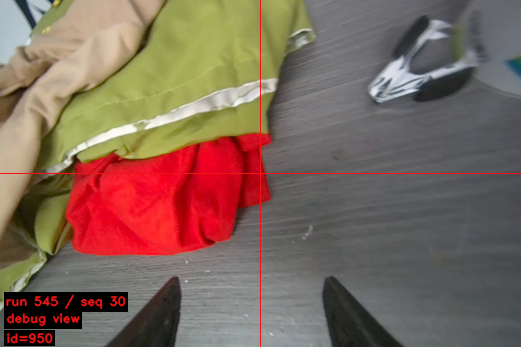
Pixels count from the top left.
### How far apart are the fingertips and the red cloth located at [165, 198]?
approximately 9.1 centimeters

